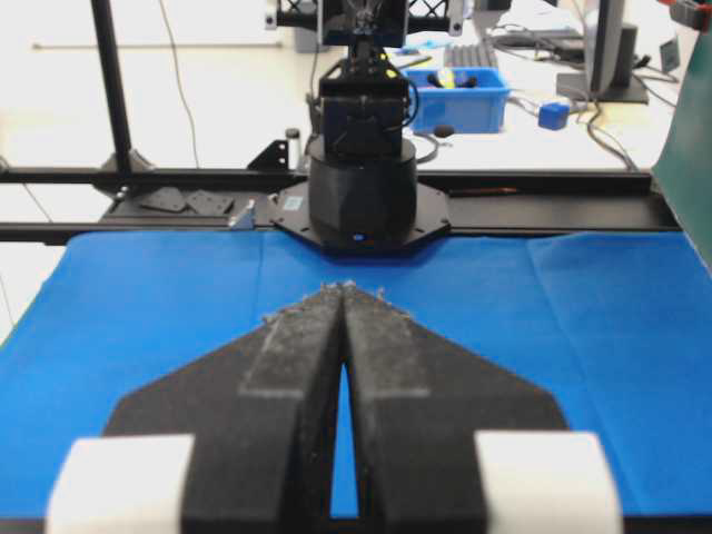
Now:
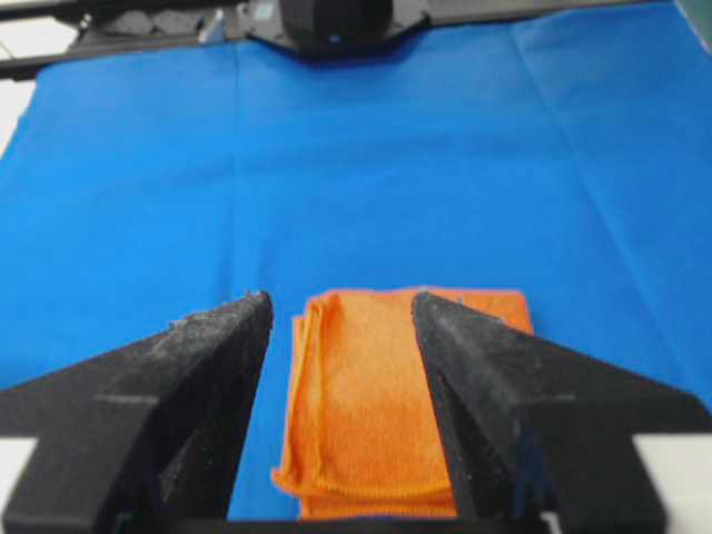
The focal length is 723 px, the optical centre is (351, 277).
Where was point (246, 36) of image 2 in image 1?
[273, 225]
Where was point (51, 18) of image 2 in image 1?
[90, 185]
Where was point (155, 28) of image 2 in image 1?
[187, 206]
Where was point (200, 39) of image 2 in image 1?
[230, 223]
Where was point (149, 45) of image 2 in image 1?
[180, 223]
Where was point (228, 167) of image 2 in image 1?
hidden
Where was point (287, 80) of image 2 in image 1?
[308, 273]
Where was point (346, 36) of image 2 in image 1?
[369, 235]
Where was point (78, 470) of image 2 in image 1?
on the gripper
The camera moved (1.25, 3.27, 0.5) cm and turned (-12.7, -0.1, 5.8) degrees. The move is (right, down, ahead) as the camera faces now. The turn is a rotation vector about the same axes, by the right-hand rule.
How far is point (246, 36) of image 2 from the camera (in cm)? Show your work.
In image 1: (273, 225)
Lens distortion: small
Without the rotation = (273, 225) rotated by (12.7, 0.1, -5.8) degrees = (258, 67)
Parallax in y = 67 − 36 = 31 px
Pixels from centre = 67 − 277 = -210 px
Depth = (focal length × move down − pixels from centre × move ahead) ÷ parallax = (723 × 3.27 − (-210) × 0.5) ÷ 31 = (2364.21 − (-105)) ÷ 31 = 2469.21 ÷ 31 = 79.7 cm
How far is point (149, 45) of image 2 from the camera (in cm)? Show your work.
In image 1: (180, 223)
Lens distortion: small
Without the rotation = (180, 223) rotated by (12.7, 0.1, -5.8) degrees = (161, 75)
Parallax in y = 75 − 45 = 30 px
Pixels from centre = 75 − 277 = -202 px
Depth = (focal length × move down − pixels from centre × move ahead) ÷ parallax = (723 × 3.27 − (-202) × 0.5) ÷ 30 = (2364.21 − (-101)) ÷ 30 = 2465.21 ÷ 30 = 82.2 cm
